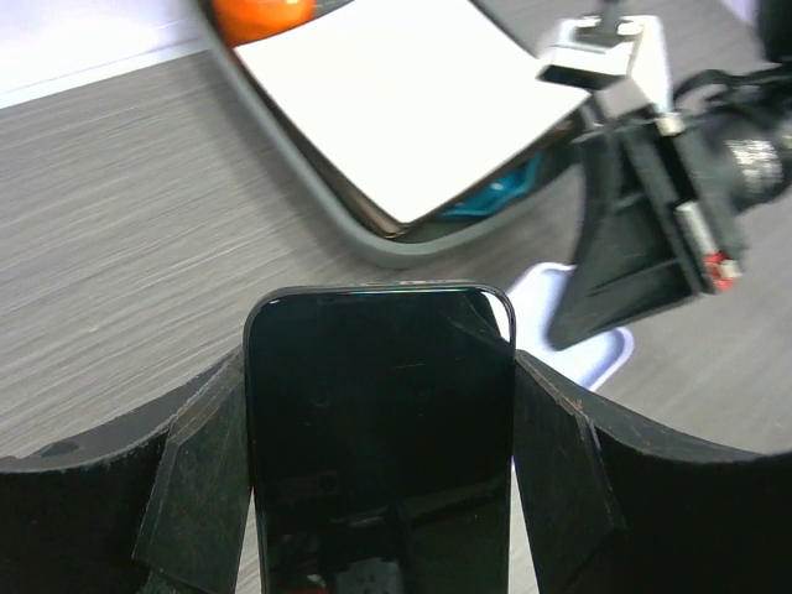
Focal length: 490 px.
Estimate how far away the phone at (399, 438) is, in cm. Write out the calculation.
Physical size ≈ 6.8 cm
Endpoints: (249, 438), (511, 438)
Size in the image = 511 - 249 = 262 px
Depth = focal length · physical size / size in the image = 490 · 6.8 / 262 = 12.7 cm
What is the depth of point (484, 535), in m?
0.13
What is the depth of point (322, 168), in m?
0.37
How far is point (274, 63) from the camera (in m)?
0.39
